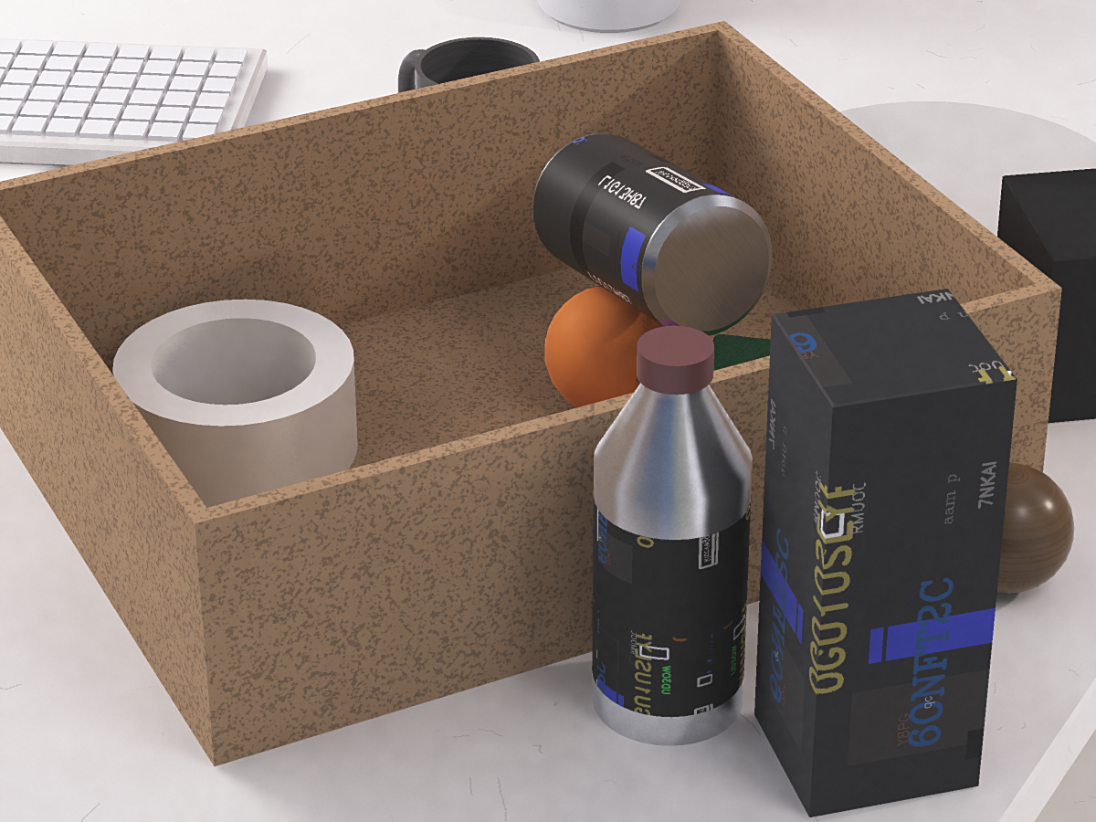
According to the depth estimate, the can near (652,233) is 134cm from the camera.
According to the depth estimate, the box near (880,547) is 114cm from the camera.
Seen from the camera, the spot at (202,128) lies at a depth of 167cm.
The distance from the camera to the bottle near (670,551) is 119cm.
